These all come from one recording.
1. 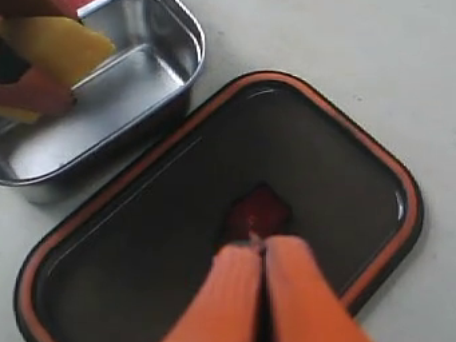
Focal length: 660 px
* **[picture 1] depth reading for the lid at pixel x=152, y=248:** 39.7 cm
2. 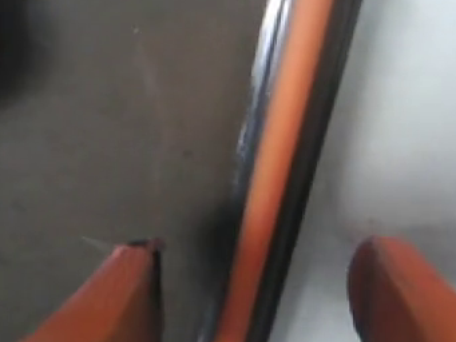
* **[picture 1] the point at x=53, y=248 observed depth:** 39.1 cm
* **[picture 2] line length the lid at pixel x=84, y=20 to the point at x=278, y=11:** 3.6 cm
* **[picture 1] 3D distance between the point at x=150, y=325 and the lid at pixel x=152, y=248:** 4.3 cm
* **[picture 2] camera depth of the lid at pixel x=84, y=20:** 12.2 cm
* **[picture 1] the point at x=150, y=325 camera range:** 38.1 cm
